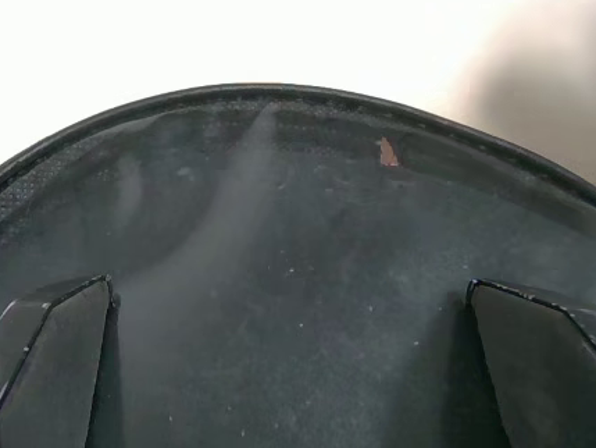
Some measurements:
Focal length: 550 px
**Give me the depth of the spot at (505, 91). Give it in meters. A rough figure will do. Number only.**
0.17

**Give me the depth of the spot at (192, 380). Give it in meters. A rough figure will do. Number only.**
0.09

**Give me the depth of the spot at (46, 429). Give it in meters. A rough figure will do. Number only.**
0.07

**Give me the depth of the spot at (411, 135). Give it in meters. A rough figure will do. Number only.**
0.13

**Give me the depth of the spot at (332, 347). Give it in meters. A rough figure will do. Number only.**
0.10

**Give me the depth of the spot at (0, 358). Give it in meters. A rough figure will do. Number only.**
0.06

